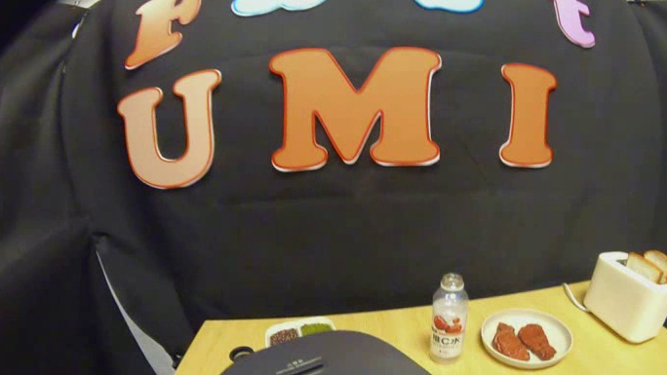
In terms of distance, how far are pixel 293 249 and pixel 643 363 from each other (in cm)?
85.1

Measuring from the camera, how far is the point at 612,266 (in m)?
0.46

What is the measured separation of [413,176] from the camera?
0.67 meters

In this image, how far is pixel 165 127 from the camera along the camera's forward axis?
2.263 ft

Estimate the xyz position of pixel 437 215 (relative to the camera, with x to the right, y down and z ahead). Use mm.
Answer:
(238, 70, 688)

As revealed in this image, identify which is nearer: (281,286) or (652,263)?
(652,263)

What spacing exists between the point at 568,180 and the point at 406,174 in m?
0.45

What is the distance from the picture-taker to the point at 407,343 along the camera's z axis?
1.794 ft

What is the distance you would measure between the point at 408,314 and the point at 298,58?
28.05 inches

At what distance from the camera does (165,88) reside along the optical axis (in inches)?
26.16

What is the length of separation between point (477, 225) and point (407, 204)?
0.19 meters

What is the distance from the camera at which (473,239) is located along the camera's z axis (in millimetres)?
692

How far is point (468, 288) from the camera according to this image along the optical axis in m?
0.72

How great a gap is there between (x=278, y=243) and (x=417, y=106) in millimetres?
473

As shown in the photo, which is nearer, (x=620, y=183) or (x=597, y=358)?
(x=597, y=358)

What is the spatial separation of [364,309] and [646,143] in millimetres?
1062

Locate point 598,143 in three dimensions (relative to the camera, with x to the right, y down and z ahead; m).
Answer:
(0.695, -0.191, 0.626)

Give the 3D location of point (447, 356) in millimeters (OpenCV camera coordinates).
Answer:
(198, 342, 453)

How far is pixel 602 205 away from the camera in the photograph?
651 millimetres

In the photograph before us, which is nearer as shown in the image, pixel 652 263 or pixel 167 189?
pixel 652 263

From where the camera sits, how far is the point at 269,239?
73.0cm
